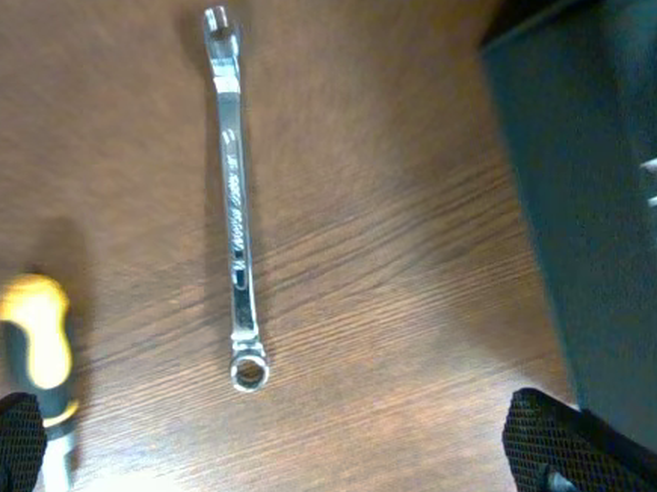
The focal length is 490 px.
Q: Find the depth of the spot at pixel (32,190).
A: 8.3 inches
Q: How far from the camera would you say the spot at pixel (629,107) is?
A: 6.0 inches
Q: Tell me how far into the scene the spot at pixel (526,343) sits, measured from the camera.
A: 9.7 inches
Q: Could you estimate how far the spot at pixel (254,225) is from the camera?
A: 8.8 inches
